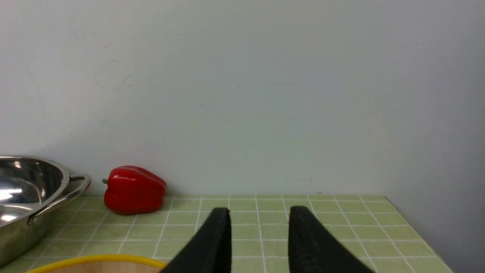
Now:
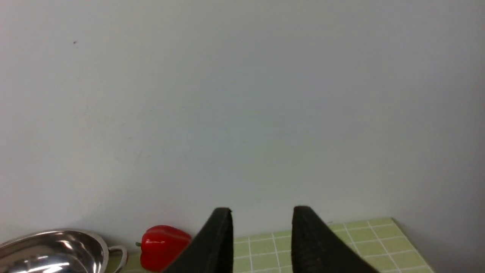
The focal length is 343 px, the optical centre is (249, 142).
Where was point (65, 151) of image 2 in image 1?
[40, 61]
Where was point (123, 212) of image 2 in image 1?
[94, 145]
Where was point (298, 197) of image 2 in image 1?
[288, 158]
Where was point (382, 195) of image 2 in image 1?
[379, 169]
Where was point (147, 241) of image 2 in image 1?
[115, 176]
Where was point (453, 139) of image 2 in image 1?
[462, 116]
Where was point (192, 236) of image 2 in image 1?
[167, 186]
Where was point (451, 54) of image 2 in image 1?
[471, 18]
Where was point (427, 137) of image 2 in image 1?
[434, 109]
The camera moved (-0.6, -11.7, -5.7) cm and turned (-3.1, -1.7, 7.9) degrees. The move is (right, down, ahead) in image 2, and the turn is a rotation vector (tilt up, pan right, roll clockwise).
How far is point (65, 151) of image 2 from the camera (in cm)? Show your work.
Match in image 1: (40, 61)
Lens distortion: small
With the camera's turn undone = (40, 61) rotated by (3.1, 1.7, -7.9) degrees = (41, 72)
Disparity in y = 72 - 151 = -79 px
Pixels from centre = 72 - 142 = -70 px
Depth = (focal length · move down - pixels from centre · move ahead) / disparity = (343 · (-11.7) - (-70) · (-5.7)) / (-79) = (-4013.1 - 399) / (-79) = -4412.1 / (-79) = 55.8 cm
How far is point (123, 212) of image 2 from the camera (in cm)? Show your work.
Match in image 1: (94, 145)
Lens distortion: small
With the camera's turn undone = (94, 145) rotated by (3.1, 1.7, -7.9) degrees = (107, 147)
Disparity in y = 147 - 212 = -65 px
Pixels from centre = 147 - 142 = 5 px
Depth = (focal length · move down - pixels from centre · move ahead) / disparity = (343 · (-11.7) - 5 · (-5.7)) / (-65) = (-4013.1 - (-28.5)) / (-65) = -3984.6 / (-65) = 61.3 cm
